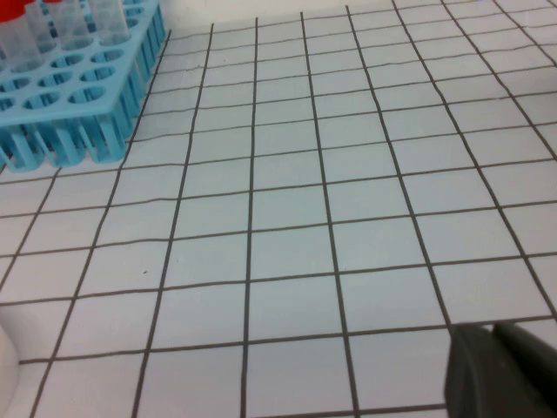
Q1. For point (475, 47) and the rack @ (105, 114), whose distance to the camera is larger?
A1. point (475, 47)

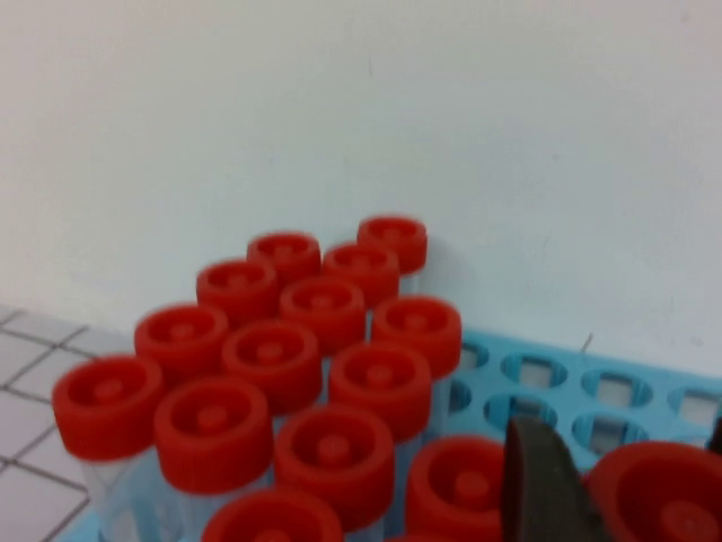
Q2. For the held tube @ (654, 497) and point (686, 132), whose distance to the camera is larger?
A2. point (686, 132)

